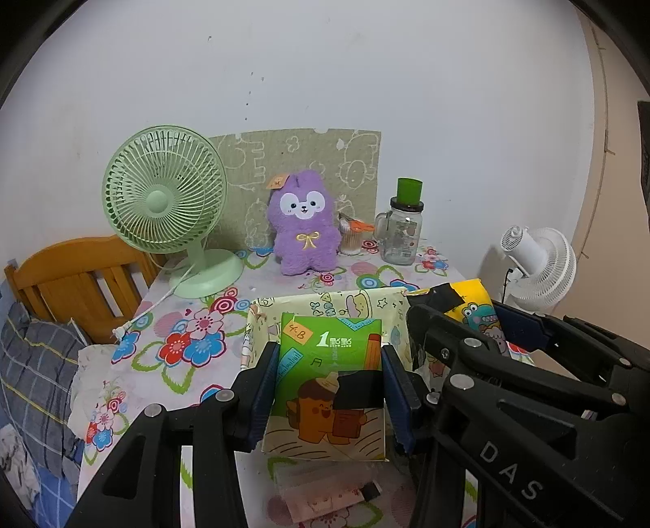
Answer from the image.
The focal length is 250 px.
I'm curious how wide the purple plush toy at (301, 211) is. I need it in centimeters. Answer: 11.9 centimeters.
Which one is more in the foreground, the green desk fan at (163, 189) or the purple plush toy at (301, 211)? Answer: The green desk fan.
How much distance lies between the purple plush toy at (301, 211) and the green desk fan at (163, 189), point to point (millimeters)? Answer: 266 millimeters.
